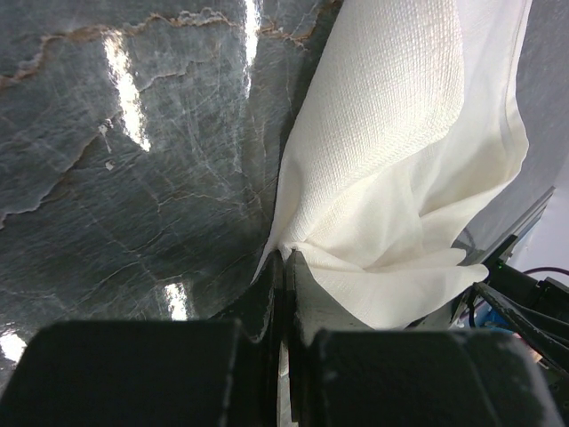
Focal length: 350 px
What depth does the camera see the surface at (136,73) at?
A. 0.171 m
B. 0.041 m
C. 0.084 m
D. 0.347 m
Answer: C
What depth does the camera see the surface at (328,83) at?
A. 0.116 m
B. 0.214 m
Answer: A
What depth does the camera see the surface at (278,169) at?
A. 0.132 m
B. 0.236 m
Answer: A
